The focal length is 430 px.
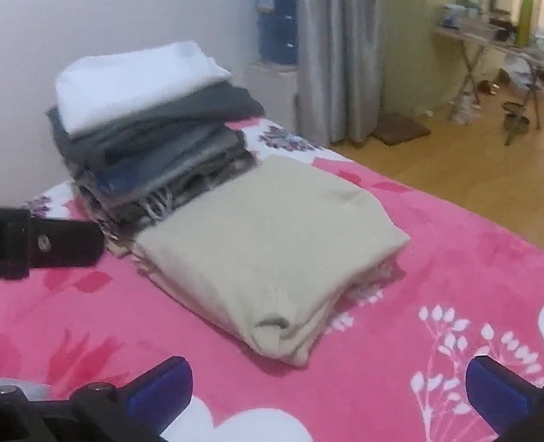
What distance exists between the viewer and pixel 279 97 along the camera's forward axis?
1524mm

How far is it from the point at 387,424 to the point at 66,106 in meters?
0.516

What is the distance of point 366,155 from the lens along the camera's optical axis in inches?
63.03

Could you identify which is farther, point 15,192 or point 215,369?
point 15,192

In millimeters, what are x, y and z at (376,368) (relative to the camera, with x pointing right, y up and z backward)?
(94, -136, -371)

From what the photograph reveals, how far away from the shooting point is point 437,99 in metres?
1.854

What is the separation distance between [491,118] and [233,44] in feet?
4.051

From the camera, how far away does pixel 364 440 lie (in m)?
0.319

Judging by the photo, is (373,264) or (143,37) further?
(143,37)

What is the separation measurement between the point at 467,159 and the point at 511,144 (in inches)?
11.53

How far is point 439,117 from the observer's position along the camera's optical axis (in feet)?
6.022

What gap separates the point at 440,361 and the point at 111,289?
377 mm

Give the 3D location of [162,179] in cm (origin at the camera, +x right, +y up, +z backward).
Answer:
(-13.8, 5.3, -52.7)

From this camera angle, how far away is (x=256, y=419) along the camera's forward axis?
13.69 inches

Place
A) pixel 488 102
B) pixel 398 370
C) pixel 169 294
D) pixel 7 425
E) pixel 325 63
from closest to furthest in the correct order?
pixel 7 425 → pixel 398 370 → pixel 169 294 → pixel 325 63 → pixel 488 102

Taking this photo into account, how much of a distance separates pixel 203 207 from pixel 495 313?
35.2 centimetres

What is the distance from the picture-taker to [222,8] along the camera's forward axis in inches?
53.50

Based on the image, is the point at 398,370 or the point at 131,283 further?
the point at 131,283

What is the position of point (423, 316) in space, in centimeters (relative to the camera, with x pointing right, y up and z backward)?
(15.3, -9.7, -41.0)

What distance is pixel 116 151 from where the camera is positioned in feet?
1.514

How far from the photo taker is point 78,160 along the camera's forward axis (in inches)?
18.80

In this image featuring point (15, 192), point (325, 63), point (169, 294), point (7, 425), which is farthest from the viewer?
point (325, 63)

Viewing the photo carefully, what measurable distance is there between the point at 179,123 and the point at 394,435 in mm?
412
